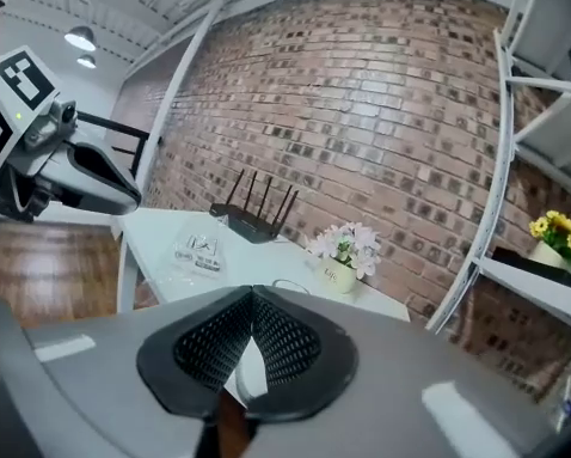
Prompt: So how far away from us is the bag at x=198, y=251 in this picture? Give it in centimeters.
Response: Roughly 39.9 centimeters from the viewpoint.

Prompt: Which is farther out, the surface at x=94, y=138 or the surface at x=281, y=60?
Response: My answer is the surface at x=281, y=60.

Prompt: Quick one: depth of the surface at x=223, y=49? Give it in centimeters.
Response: The surface at x=223, y=49 sits about 95.9 centimeters away.

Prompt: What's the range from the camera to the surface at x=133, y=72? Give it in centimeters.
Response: The depth is 214.6 centimeters.

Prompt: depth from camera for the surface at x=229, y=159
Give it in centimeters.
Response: 94.4 centimeters, roughly.

